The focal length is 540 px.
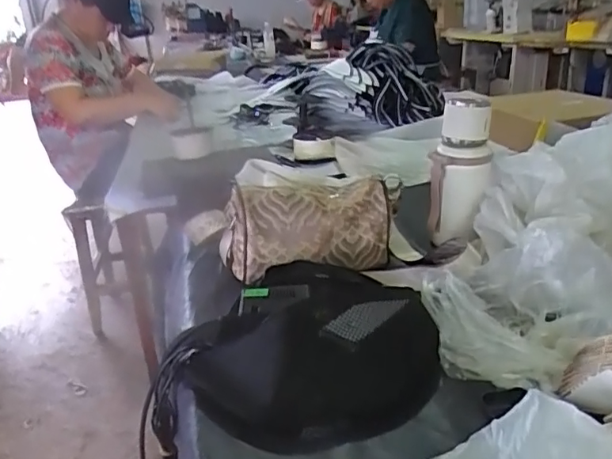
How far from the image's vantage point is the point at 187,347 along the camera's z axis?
0.60 metres

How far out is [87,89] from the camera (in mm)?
1679

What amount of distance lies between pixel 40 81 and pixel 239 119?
0.63 metres

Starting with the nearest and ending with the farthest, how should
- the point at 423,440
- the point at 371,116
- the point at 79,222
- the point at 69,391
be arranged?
the point at 423,440 < the point at 371,116 < the point at 69,391 < the point at 79,222

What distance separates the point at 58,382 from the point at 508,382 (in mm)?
1588

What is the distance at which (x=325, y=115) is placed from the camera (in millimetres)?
1397

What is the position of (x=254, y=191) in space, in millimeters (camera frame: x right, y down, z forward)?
(-71, -53, 749)

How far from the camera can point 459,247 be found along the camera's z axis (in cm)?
75.0

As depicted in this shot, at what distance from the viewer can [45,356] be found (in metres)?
1.87

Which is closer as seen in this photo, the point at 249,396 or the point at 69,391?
the point at 249,396

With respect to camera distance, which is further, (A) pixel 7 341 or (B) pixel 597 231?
(A) pixel 7 341

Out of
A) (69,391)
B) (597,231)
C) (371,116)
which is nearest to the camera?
(597,231)

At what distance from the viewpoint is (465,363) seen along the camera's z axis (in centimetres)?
56.6

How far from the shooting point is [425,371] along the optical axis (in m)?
0.57

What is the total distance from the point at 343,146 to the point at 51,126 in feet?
3.50

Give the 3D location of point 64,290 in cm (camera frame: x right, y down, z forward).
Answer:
(-103.7, 26.3, 231.7)

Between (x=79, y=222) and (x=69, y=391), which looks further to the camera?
(x=79, y=222)

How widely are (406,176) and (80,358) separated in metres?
1.32

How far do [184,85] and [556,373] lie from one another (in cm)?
212.8

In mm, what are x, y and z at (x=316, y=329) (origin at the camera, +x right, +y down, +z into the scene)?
(11, 104, 562)

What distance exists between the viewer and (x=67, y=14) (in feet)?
5.84

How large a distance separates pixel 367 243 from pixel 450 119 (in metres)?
0.26

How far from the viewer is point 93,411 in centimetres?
157.8
